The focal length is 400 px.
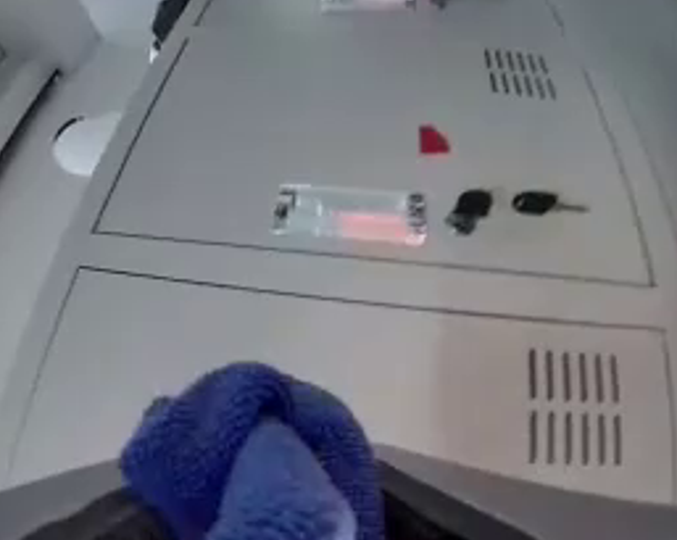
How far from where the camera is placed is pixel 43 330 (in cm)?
24.3

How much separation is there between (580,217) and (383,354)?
17.8 cm

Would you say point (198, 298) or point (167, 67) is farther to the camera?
point (167, 67)

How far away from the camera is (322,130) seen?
0.316 metres

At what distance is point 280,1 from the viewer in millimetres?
413

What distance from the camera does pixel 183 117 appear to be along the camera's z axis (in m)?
0.330

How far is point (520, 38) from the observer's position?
1.213 feet

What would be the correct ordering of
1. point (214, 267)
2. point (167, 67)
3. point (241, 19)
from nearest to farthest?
point (214, 267)
point (167, 67)
point (241, 19)

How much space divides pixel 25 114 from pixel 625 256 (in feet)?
4.840

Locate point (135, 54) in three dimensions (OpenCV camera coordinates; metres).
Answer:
(-0.652, -0.723, 1.098)

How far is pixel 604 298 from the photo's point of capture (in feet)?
0.811

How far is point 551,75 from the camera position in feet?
1.127

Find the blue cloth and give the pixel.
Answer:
(259, 536)

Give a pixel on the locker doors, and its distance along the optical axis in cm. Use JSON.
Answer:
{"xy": [349, 346], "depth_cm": 23.8}

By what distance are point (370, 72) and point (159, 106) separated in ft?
0.667

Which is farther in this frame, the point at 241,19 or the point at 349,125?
the point at 241,19

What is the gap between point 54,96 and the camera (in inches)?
40.89

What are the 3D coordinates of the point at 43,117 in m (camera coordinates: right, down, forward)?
(-0.922, -0.490, 0.995)

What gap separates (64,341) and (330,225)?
208 mm
